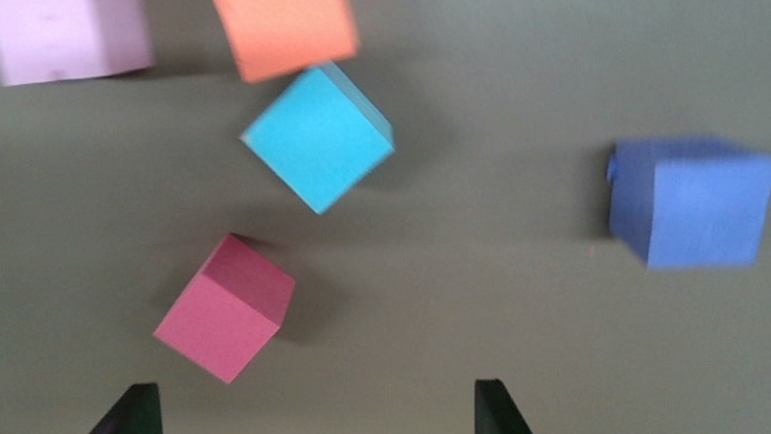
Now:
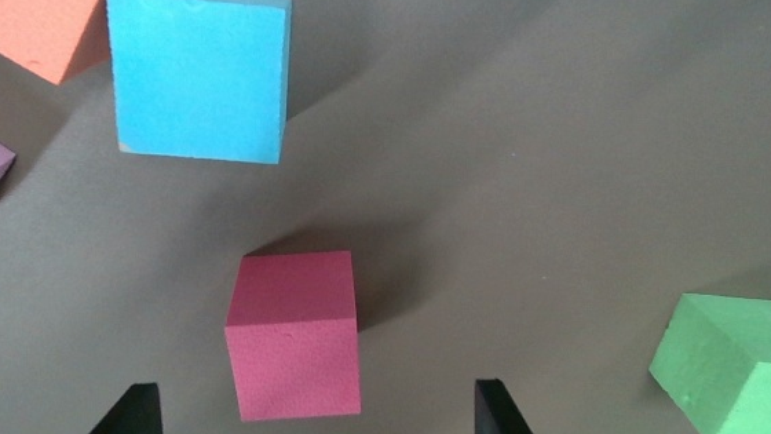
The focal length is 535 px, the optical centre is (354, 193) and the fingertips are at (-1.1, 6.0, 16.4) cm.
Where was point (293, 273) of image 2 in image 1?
[256, 269]
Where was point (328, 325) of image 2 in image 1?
[261, 319]
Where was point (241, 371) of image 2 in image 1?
[184, 305]
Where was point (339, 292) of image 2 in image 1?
[276, 302]
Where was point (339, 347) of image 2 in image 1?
[254, 337]
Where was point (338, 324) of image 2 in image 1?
[267, 322]
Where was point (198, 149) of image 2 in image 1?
[285, 173]
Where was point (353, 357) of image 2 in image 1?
[256, 348]
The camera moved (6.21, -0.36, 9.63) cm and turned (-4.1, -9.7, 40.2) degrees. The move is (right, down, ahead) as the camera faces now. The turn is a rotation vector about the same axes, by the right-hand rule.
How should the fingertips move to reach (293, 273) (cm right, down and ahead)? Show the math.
Same point in image 1: (256, 269)
Lens distortion: small
Corrected for the turn = (256, 269) rotated by (4.1, 9.7, -40.2) degrees = (399, 247)
Shift in x = 399 - 293 = 106 px
Pixels from centre = 399 - 354 = 45 px
Depth = (focal length × move right - pixels from centre × move ahead) / shift = (535 × 6.21 - 45 × 9.63) / 106 = (3322.35 - 433.35) / 106 = 2889 / 106 = 27.3 cm
Right of the camera = (x - centre x) × depth / focal length = (293 - 354) × 27.3 / 535 = -3.1 cm
Down from the camera = (y - centre y) × depth / focal length = (273 - 193) × 27.3 / 535 = 4.1 cm
Offset = (right, down, depth) - fingertips = (-3.1, 4.1, 27.3) - (-1.1, 6.0, 16.4) = (-2.0, -1.9, 10.9) cm
Between the fingers? no
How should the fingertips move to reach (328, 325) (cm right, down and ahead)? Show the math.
Same point in image 1: (261, 319)
Lens distortion: small
Corrected for the turn = (261, 319) rotated by (4.1, 9.7, -40.2) degrees = (434, 281)
Shift in x = 434 - 328 = 106 px
Pixels from centre = 434 - 354 = 80 px
Depth = (focal length × move right - pixels from centre × move ahead) / shift = (535 × 6.21 - 80 × 9.63) / 106 = (3322.35 - 770.4) / 106 = 2551.95 / 106 = 24.1 cm
Right of the camera = (x - centre x) × depth / focal length = (328 - 354) × 24.1 / 535 = -1.2 cm
Down from the camera = (y - centre y) × depth / focal length = (325 - 193) × 24.1 / 535 = 5.9 cm
Offset = (right, down, depth) - fingertips = (-1.2, 5.9, 24.1) - (-1.1, 6.0, 16.4) = (-0.1, -0.1, 7.7) cm
Between the fingers? no
